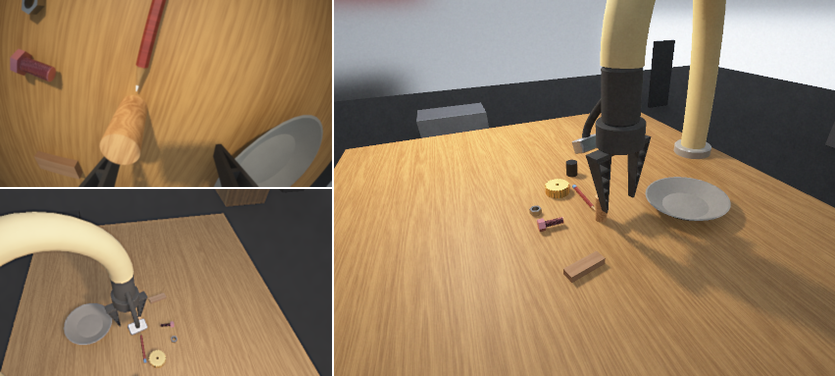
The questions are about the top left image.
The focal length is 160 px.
> tool tip to the nut at <35, 7>, distance please
In centimetres, please. Answer in a sentence.
The nut at <35, 7> sits 14.2 cm from the gripper's fingertips.
> How far ahead of the fingertips, in the direction they point, is the plate at <282, 152>? In centimetres, please. Answer in a sentence.
Ignoring sideways offset, the plate at <282, 152> is ahead of the fingertips along the gripper's pointing direction by 3.0 cm.
> From the wrist camera, does the bolt at <30, 66> show up left or right of the gripper? Answer in a sentence.
The lateral correction needed for the bolt at <30, 66> is to the left.
> Which is in closer range of the fingertips, the block at <58, 164> or the pencil at <148, 39>? Answer in a sentence.
For the block at <58, 164> versus the pencil at <148, 39>, the item nearer the tool tip is the pencil.
> left or right for the plate at <282, 152>
Answer in a sentence.
Relative to my fingers, the plate at <282, 152> is on my right.
> What's the z-distance of the bolt at <30, 66> from the camera? In centimetres, please. Answer in a sentence.
The estimated depth of the bolt at <30, 66> from the camera is 8.8 cm.
